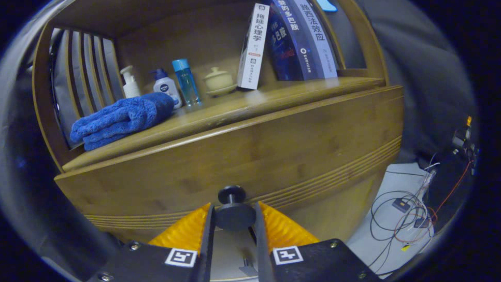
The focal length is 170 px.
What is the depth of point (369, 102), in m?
0.159
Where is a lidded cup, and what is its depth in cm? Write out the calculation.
Location: (218, 81)
Edges: (204, 83), (233, 77)
Size in pixels = √((233 − 204)² + (83 − 77)²) = 30 px
Real size ≈ 7.1 cm
Depth = focal length × real size ÷ size in pixels = 170 × 7.1 ÷ 30 = 40.2 cm
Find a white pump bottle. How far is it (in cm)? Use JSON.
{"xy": [129, 83], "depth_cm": 37.5}
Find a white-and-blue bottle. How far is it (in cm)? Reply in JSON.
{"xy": [165, 85], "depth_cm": 40.2}
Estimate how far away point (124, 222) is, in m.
0.184
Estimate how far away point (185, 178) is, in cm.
17.1
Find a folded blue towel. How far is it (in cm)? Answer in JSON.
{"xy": [122, 118], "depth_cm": 20.1}
